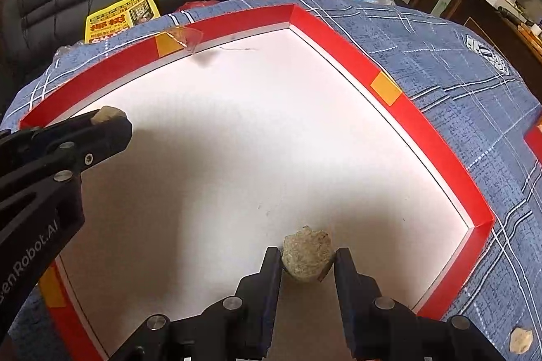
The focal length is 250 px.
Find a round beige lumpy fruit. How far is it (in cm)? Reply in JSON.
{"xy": [307, 258], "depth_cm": 10.8}
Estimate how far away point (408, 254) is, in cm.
15.2
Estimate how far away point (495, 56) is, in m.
0.37
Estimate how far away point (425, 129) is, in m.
0.17
